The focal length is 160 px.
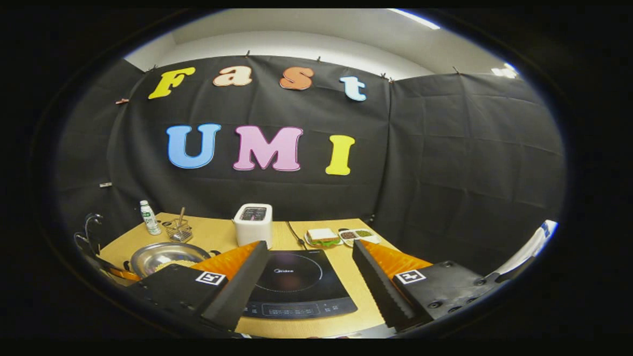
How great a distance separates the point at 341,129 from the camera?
92.1cm

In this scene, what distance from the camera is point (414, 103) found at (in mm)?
798

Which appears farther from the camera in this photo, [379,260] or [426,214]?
[426,214]

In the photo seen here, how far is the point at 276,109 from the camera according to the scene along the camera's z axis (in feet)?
2.616

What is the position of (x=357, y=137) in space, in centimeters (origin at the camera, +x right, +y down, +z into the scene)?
(25.2, -28.6, 95.8)

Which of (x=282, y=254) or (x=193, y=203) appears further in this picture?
(x=193, y=203)

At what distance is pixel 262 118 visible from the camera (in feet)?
2.585

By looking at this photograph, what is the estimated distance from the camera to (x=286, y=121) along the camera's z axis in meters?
0.825

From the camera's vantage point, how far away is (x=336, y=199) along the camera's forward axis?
99.9 cm

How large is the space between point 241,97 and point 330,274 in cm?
99.9

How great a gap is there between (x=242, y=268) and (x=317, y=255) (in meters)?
0.439

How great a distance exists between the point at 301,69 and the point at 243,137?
59.8cm

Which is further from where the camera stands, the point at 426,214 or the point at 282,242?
the point at 426,214

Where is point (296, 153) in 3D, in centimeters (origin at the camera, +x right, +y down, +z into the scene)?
(-10.6, -15.2, 87.8)

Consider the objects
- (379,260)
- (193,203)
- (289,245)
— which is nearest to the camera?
(379,260)

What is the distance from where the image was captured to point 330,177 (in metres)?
0.960

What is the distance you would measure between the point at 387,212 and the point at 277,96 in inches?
42.59

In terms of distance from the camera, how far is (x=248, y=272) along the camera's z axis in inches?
3.35

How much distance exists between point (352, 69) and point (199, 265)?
127.1 centimetres

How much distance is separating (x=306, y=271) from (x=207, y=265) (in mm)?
371

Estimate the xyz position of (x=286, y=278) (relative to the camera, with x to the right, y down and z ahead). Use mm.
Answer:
(-74, 285, 331)

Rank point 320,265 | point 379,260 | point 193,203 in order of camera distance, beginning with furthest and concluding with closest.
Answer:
point 193,203, point 320,265, point 379,260

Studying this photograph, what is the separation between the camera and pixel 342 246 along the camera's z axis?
583mm
